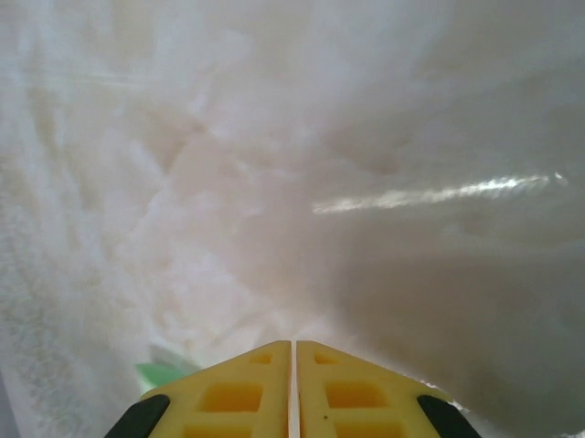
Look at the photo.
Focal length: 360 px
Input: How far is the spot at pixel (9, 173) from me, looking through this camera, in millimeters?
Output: 270
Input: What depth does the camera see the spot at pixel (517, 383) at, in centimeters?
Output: 7.4
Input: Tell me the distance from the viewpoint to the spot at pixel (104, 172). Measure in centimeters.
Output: 17.0
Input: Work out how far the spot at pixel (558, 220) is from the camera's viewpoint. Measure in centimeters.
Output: 6.4
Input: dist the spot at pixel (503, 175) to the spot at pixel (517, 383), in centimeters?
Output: 4.3
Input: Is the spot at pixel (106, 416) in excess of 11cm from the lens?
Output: Yes.
